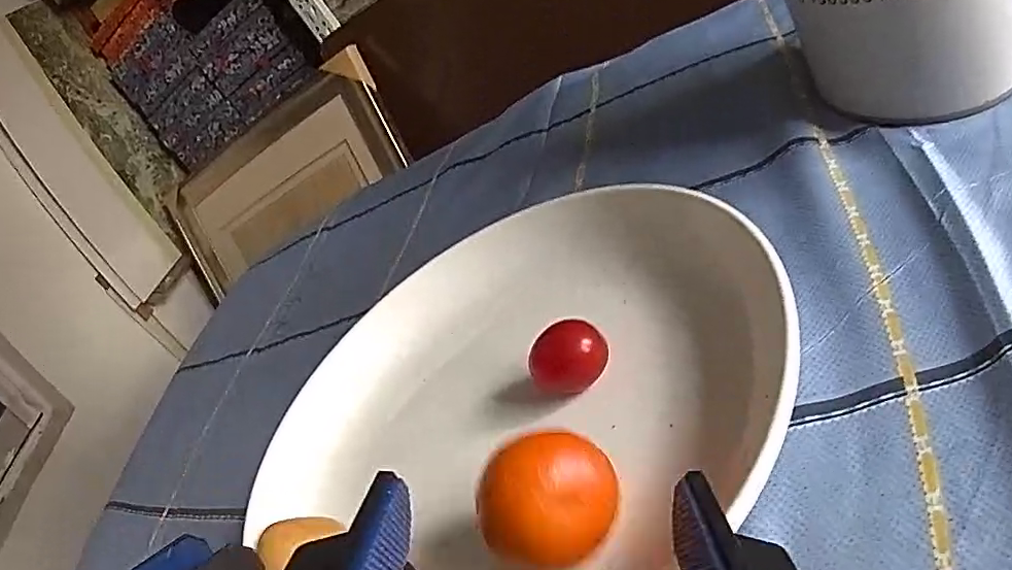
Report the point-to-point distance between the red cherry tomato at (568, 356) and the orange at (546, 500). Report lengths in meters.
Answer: roughly 0.08 m
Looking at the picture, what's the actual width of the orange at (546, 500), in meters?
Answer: roughly 0.04 m
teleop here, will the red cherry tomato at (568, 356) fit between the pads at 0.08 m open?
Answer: yes
